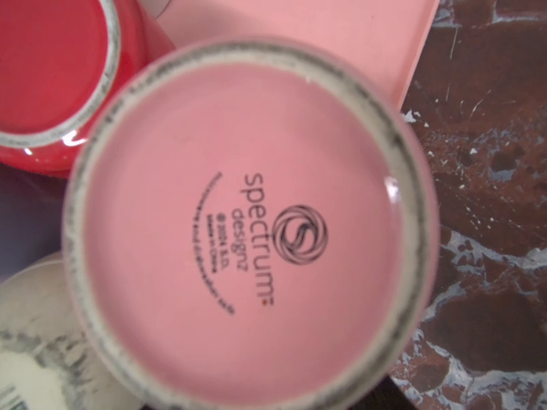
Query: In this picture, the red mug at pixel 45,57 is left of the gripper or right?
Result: left
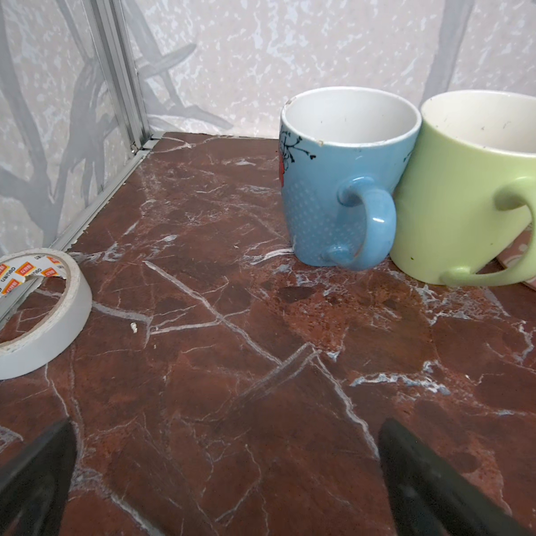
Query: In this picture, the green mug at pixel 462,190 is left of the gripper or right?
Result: right
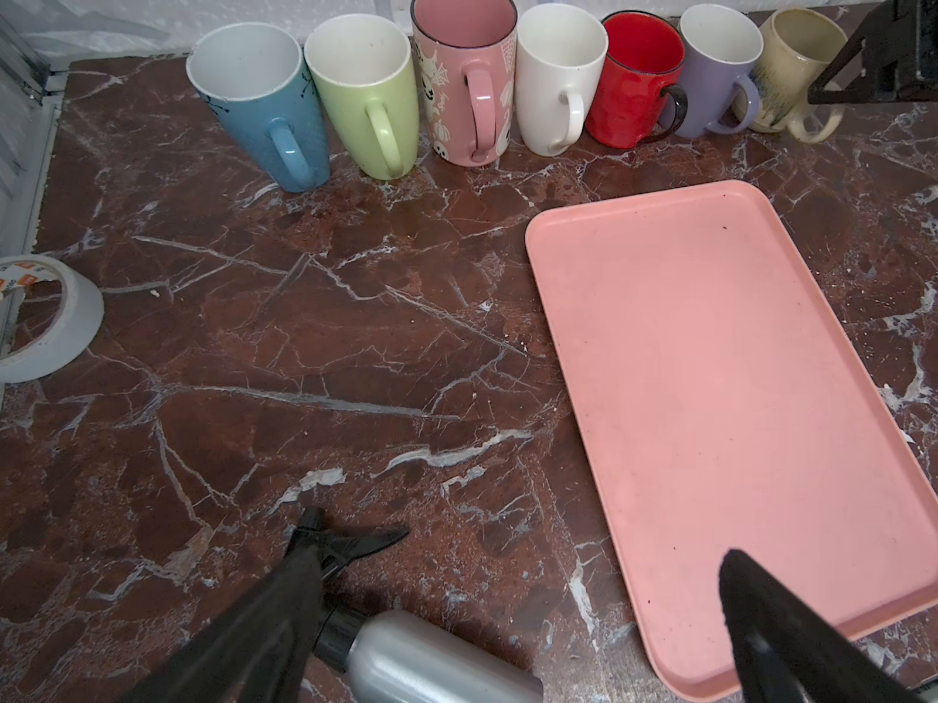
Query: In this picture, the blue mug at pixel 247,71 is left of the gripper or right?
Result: left
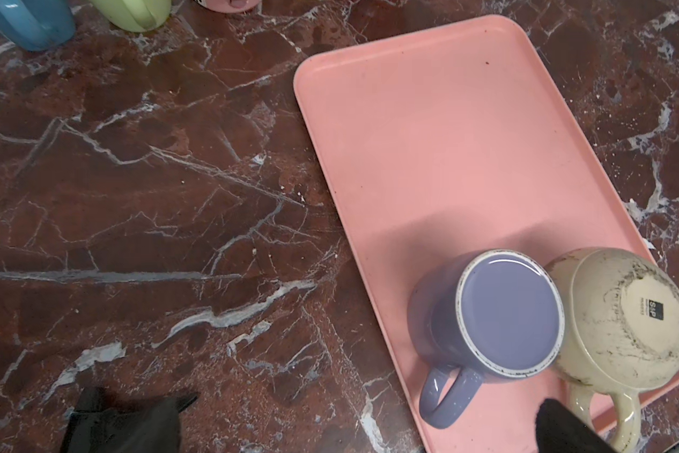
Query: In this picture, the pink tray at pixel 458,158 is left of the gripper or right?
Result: right
